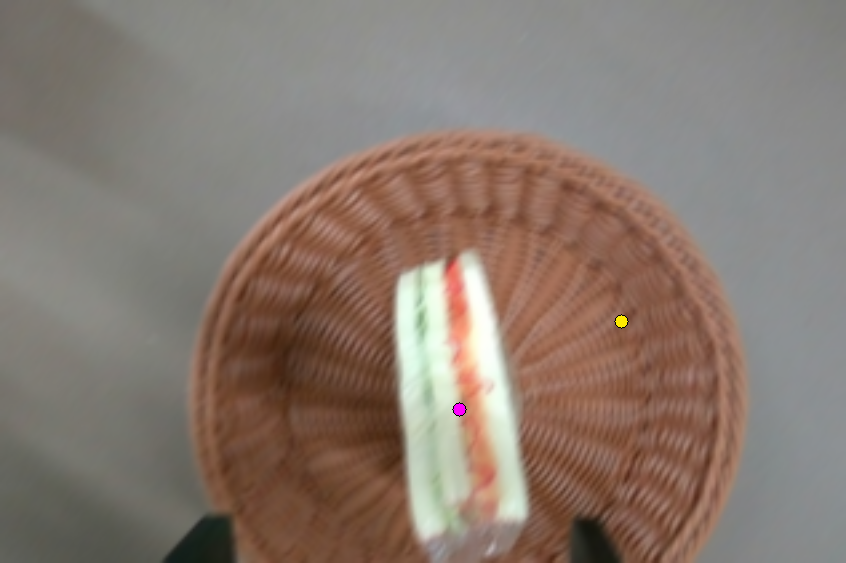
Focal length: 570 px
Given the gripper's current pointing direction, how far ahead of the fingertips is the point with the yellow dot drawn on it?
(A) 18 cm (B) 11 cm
(A) 18 cm
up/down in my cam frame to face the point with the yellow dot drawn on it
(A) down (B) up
(B) up
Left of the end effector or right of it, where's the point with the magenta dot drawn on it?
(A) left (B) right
(B) right
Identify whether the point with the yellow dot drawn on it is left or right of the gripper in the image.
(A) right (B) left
(A) right
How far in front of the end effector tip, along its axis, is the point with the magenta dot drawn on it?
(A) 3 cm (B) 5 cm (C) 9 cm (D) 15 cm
(C) 9 cm
